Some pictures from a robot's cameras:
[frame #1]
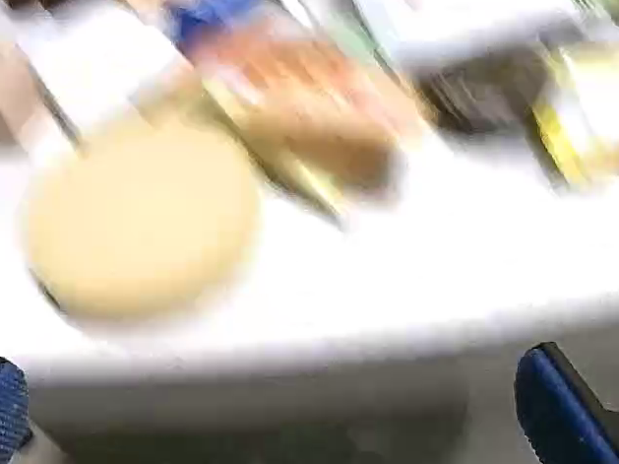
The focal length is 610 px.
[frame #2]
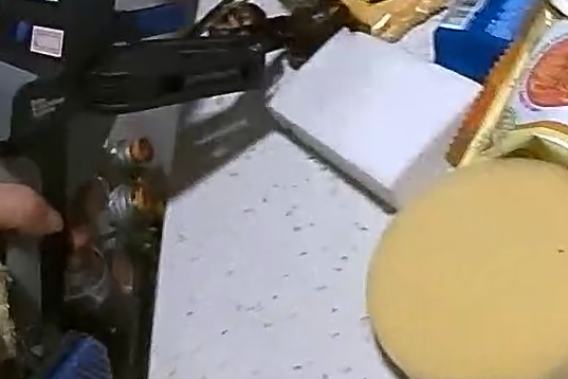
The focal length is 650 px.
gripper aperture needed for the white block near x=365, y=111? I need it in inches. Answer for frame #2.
Approximately 2.4 inches
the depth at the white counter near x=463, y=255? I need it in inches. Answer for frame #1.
Approximately 7.9 inches
